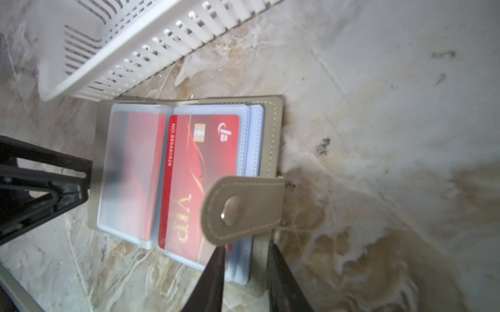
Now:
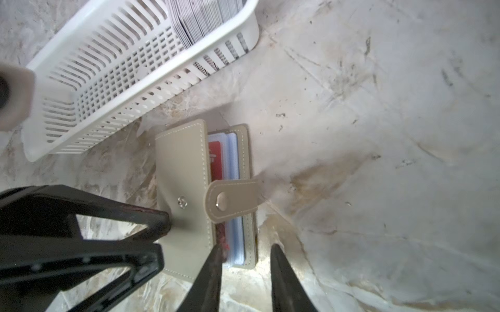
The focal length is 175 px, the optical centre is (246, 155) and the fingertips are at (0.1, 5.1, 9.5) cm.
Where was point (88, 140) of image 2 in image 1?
[112, 84]
